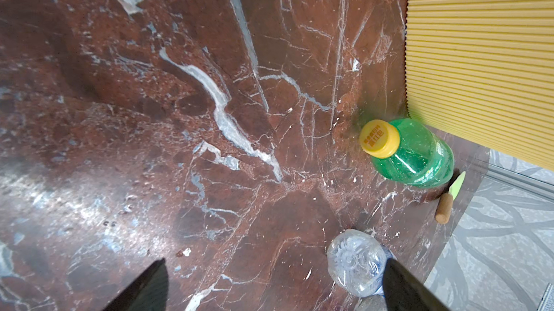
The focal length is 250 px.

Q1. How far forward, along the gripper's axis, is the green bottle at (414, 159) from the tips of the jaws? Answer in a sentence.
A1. For the fingertips to be even with the green bottle at (414, 159), the arm must advance 13.2 centimeters.

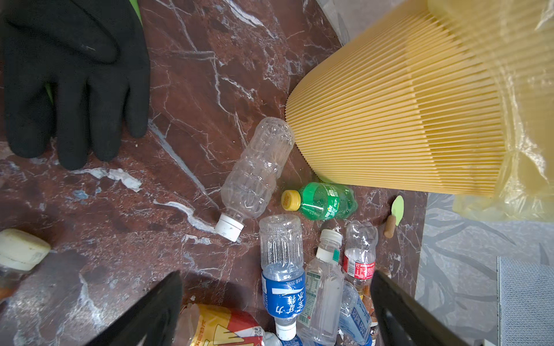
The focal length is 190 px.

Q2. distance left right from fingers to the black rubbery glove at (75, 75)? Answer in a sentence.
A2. The left/right displacement of the black rubbery glove at (75, 75) relative to the tool tip is 17.8 centimeters to the left.

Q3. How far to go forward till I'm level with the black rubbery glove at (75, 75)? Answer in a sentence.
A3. The axial distance from the jaws to the black rubbery glove at (75, 75) is 13.4 centimeters.

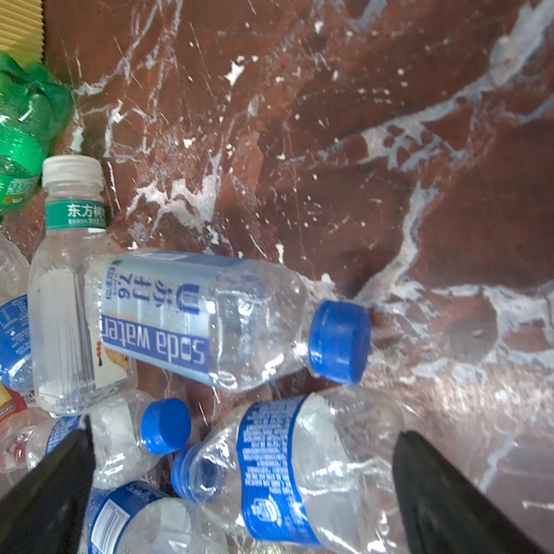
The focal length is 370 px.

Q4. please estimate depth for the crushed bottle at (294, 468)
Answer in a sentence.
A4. The camera is separated from the crushed bottle at (294, 468) by 16.3 centimeters.

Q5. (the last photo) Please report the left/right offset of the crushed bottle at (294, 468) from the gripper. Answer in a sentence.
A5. In the left-right direction, the crushed bottle at (294, 468) is displaced from the claw by 2.6 centimeters to the right.

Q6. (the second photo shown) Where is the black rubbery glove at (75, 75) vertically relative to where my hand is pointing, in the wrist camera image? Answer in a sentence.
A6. In the tool frame, the up-or-down offset from the tool line to the black rubbery glove at (75, 75) is 8.3 centimeters up.

